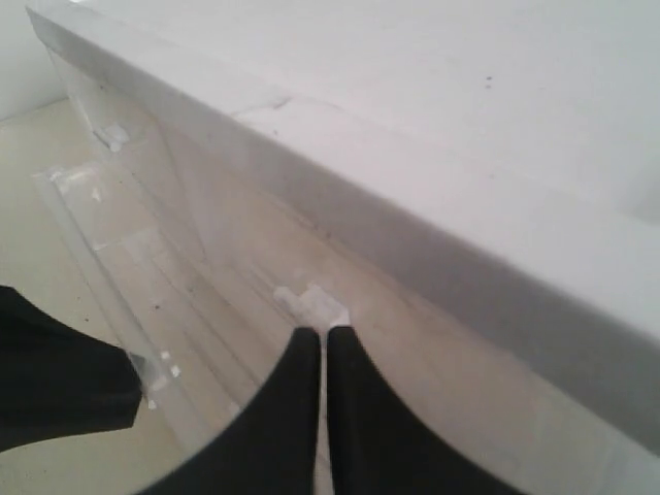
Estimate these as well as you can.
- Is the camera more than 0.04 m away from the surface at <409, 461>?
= yes
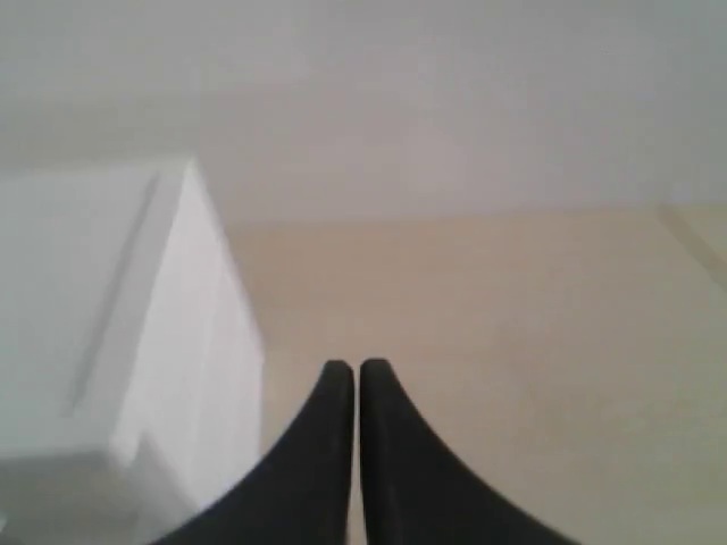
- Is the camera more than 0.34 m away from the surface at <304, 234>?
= yes
